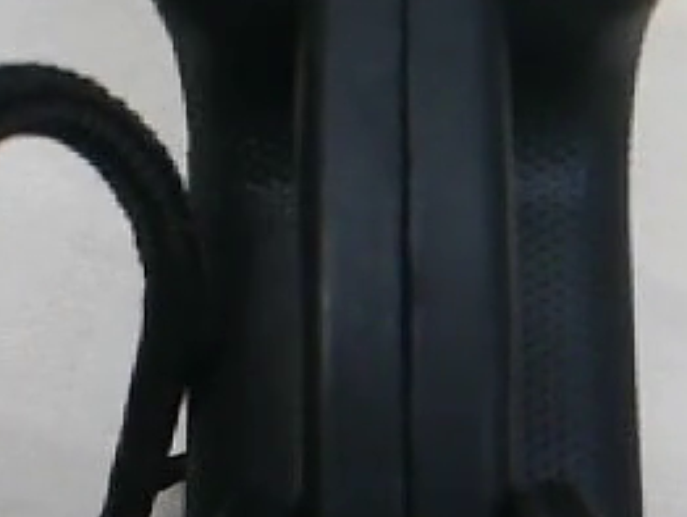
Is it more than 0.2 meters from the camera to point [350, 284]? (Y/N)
N
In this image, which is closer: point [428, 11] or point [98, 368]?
point [428, 11]
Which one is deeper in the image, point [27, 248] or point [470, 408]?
point [27, 248]
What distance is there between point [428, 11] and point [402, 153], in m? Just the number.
0.014
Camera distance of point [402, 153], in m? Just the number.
0.117
